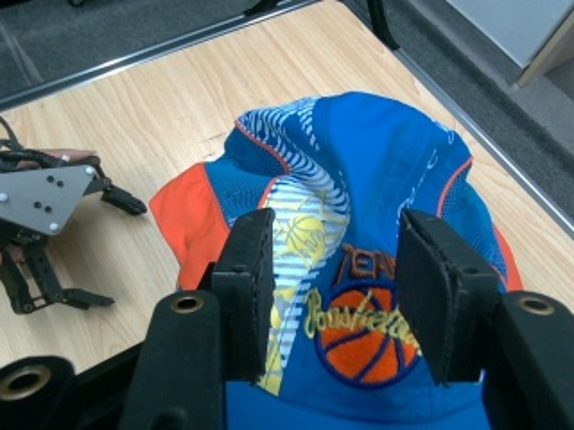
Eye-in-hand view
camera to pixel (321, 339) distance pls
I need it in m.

Looks like 0.119 m.

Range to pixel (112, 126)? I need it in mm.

Maybe 458 mm.

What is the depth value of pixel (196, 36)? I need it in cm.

Roughly 134.9 cm from the viewpoint.

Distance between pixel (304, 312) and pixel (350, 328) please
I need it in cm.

Approximately 1.7 cm.

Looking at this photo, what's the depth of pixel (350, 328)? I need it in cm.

11.4 cm, roughly.

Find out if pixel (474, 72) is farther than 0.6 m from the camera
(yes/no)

yes

